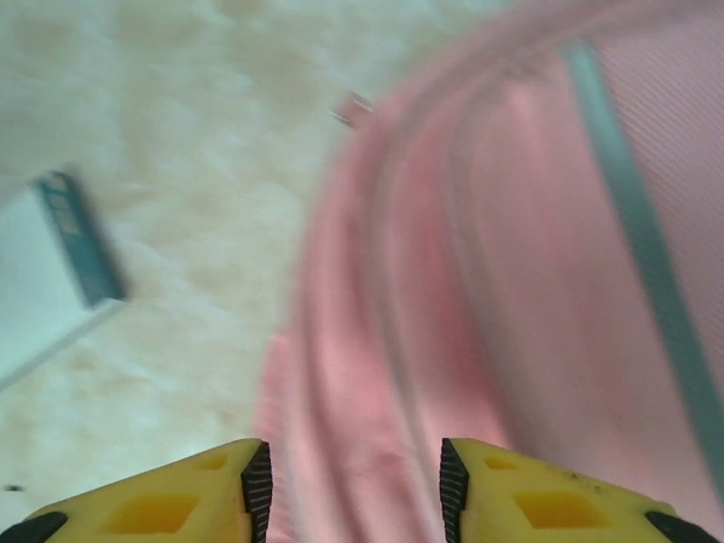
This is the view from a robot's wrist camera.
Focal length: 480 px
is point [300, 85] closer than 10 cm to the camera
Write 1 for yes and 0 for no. 0
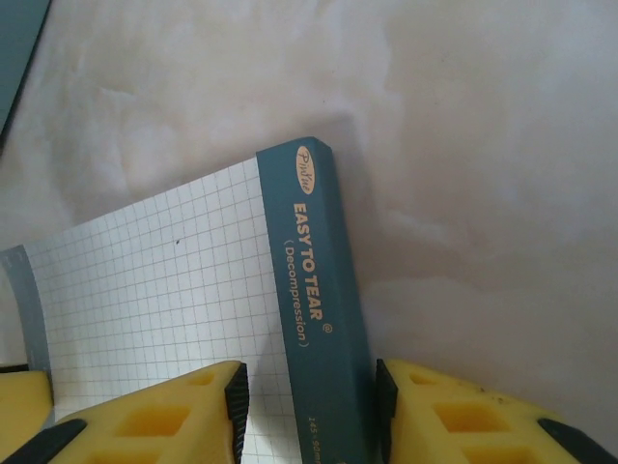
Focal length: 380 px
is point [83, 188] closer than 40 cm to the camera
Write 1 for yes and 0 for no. 1
